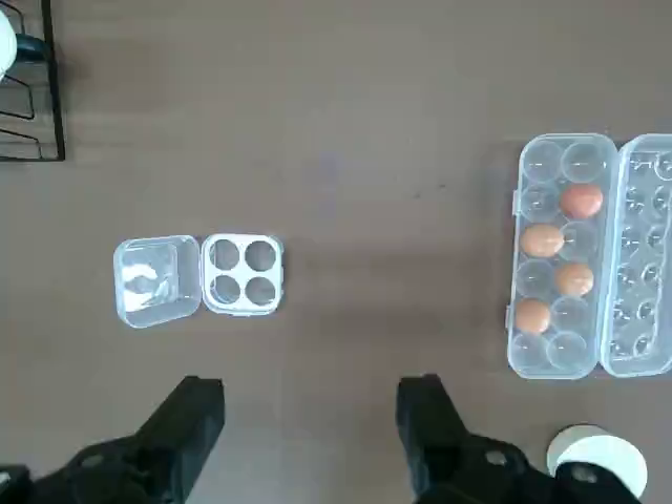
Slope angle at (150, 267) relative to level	73°
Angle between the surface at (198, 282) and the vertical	84°
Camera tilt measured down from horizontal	81°
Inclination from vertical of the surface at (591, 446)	85°
